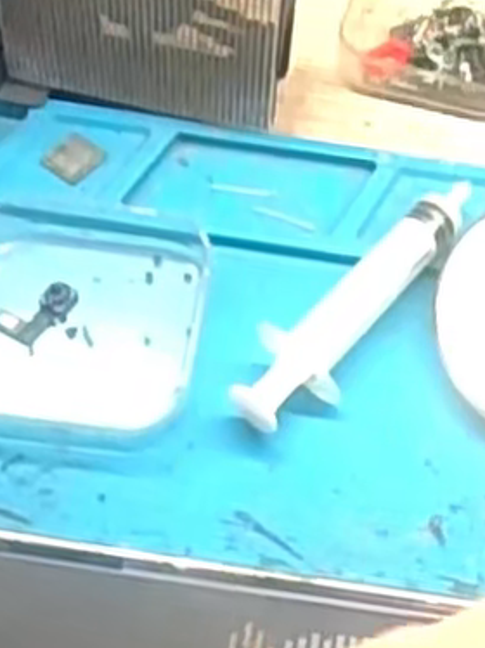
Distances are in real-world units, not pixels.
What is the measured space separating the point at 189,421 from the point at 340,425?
0.038 metres

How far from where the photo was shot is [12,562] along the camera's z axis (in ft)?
0.894

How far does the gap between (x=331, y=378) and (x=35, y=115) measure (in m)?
0.121

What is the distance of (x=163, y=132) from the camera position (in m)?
0.347

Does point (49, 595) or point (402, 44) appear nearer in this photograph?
point (49, 595)

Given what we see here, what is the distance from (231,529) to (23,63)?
15.2cm

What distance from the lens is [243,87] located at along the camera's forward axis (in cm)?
34.3

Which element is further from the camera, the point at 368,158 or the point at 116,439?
the point at 368,158

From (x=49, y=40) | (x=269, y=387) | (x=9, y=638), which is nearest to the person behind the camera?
(x=9, y=638)

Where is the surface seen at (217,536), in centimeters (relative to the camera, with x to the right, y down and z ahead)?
(-0.6, 5.0, 27.9)

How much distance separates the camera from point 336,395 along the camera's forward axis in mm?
298

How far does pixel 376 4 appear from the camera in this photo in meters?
0.390

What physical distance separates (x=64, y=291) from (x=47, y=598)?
0.084m

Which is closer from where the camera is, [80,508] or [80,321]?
[80,508]

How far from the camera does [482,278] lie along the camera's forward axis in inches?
12.21

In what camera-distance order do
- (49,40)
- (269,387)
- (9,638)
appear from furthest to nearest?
(49,40) → (269,387) → (9,638)

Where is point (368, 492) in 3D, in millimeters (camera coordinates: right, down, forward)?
(31, 41, 287)

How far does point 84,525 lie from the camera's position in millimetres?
281

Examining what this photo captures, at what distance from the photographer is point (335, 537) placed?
0.280m

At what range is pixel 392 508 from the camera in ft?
0.934

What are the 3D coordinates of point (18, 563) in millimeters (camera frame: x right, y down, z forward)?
(-50, 54, 272)

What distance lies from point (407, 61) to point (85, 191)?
111mm
